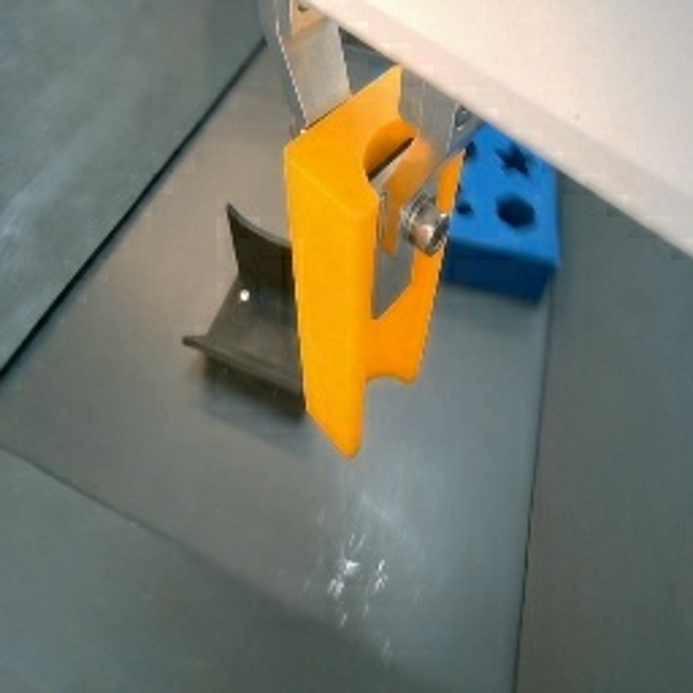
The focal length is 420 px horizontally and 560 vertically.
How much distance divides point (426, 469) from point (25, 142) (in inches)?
19.33

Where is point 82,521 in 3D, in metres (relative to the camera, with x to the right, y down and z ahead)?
(-0.197, 0.101, 0.322)

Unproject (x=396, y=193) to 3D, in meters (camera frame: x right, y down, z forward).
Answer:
(0.016, -0.032, 0.116)

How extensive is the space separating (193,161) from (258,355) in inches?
10.68

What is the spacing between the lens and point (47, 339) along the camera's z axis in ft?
1.424

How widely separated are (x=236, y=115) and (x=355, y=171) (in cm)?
56.4

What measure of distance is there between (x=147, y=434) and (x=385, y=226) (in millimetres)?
337

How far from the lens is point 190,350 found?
0.427m

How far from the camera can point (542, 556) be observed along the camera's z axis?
0.319 metres

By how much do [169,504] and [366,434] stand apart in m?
0.176

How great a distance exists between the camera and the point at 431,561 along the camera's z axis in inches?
13.19

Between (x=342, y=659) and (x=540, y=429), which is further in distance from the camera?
(x=540, y=429)

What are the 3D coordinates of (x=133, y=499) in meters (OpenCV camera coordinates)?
(-0.175, 0.098, 0.358)

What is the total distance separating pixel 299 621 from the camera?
0.302m

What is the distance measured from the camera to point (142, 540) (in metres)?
0.323

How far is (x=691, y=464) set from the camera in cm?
27.5

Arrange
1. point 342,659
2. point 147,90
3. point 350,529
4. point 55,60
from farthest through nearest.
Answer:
point 147,90 > point 55,60 > point 350,529 > point 342,659

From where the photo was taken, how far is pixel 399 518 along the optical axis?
13.80 inches

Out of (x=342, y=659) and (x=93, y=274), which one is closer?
(x=342, y=659)

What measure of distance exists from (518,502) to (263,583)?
21.6cm

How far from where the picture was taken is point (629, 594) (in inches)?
10.46

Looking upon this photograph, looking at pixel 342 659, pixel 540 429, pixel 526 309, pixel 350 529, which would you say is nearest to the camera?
pixel 342 659

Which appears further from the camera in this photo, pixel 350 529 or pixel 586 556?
pixel 350 529
